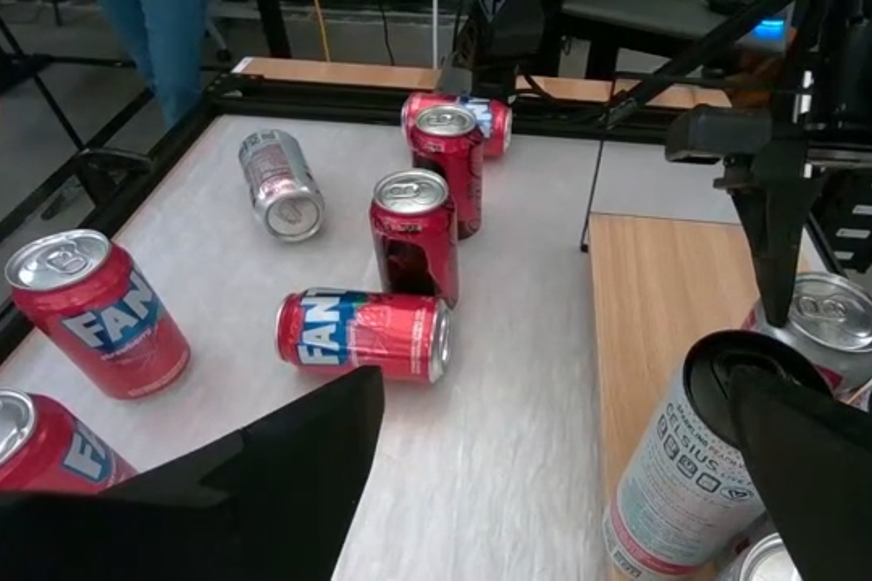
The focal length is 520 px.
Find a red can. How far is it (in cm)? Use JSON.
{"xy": [84, 296], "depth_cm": 31.4}
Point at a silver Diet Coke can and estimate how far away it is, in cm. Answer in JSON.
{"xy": [683, 505], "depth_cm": 21.1}
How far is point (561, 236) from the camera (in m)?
0.54
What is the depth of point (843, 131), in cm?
23.6
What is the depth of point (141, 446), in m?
0.37
